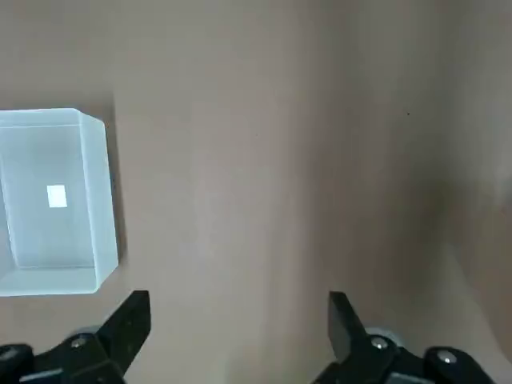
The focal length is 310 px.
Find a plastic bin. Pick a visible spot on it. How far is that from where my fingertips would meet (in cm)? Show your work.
Where the fingertips would meet: at (240, 297), depth ~ 15.6 cm
Plastic bin: at (58, 230), depth ~ 63.6 cm
Forward = object depth - fingertip depth = 63.6 - 15.6 = 48.0 cm
Right of the fingertips ~ -40.4 cm
Down from the fingertips ~ 1.9 cm
Straight-line distance = sqrt(forward**2 + right**2 + down**2) = sqrt(48.0**2 + (-40.4)**2 + 1.9**2) = 62.8 cm
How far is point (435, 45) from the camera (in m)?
0.58
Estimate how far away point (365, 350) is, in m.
0.09
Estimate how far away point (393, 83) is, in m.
0.59
